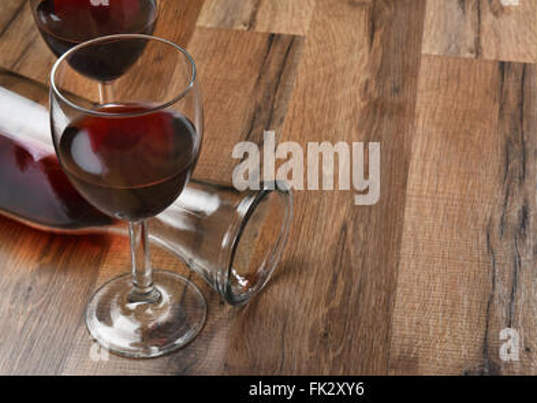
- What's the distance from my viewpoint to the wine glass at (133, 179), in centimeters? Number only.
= 59.6
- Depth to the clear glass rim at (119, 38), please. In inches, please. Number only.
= 24.4
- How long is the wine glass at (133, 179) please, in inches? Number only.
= 6.0
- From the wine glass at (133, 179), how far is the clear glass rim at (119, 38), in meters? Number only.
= 0.072
